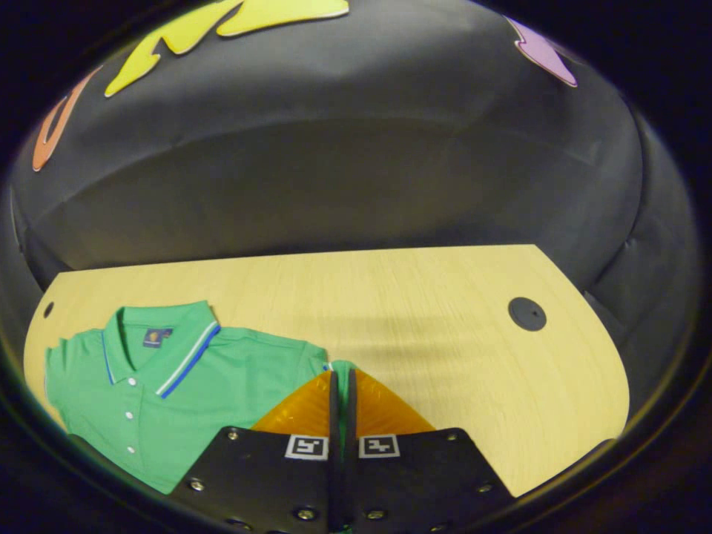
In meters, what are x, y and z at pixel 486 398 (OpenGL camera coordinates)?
(0.109, -0.120, -0.145)

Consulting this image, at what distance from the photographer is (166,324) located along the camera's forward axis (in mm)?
187

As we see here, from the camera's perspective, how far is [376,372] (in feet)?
0.563

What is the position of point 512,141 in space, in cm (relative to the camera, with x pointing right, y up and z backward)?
(22.0, 19.8, -23.2)

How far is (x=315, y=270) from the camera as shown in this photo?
0.268 metres

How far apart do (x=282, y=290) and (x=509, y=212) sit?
358mm

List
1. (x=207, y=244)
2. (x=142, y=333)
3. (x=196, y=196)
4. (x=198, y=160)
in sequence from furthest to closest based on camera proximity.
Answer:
(x=207, y=244) > (x=196, y=196) > (x=198, y=160) > (x=142, y=333)

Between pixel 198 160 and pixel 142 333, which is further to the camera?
pixel 198 160

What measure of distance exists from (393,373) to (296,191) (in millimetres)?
241

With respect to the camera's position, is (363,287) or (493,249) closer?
(363,287)

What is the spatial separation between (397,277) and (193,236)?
287 millimetres

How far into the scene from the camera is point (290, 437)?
0.196ft

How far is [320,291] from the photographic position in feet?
0.796

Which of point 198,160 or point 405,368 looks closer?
point 405,368

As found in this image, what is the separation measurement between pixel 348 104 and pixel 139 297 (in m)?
0.376

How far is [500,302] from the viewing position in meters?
0.228

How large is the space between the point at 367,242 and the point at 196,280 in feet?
0.784

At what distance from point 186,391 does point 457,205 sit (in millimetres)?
393

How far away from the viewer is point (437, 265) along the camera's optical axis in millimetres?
277

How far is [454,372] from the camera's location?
16.8 cm

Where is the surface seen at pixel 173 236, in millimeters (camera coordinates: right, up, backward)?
(-270, 53, -275)

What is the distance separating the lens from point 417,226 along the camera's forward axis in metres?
0.324

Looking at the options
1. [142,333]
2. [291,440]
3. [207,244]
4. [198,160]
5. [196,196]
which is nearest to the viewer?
[291,440]
